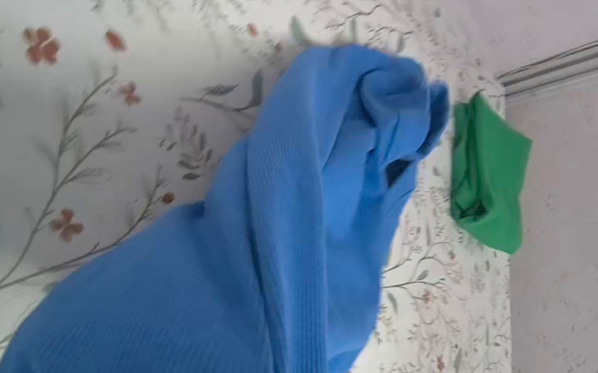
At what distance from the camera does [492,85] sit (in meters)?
0.739

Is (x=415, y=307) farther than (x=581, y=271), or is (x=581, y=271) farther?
(x=581, y=271)

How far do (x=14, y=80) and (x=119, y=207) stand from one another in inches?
2.71

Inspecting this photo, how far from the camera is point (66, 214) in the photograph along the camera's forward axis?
0.181 meters

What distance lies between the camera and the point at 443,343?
0.472 metres

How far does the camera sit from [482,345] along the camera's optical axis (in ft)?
1.851

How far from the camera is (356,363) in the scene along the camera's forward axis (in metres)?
0.338

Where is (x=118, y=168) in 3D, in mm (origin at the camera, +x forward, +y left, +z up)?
(206, 94, 8)

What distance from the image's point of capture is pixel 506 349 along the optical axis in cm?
63.6

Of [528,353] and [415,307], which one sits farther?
[528,353]

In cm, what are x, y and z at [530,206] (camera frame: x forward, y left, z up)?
(75.8, -39.7, -3.9)

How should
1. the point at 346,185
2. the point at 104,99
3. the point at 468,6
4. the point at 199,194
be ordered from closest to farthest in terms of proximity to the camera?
the point at 104,99, the point at 199,194, the point at 346,185, the point at 468,6

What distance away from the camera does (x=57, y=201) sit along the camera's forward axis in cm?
18.0

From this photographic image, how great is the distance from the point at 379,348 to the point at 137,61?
29.6 centimetres

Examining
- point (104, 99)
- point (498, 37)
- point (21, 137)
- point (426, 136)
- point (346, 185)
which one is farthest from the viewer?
point (498, 37)

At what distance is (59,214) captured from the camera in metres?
0.179

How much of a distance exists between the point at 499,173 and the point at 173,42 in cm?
47.2

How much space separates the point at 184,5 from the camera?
0.258 m

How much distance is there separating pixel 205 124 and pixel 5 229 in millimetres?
125

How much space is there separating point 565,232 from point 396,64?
510mm

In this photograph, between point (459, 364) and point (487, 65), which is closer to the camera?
point (459, 364)

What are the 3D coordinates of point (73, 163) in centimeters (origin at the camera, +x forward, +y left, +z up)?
(18.8, 10.9, 1.0)
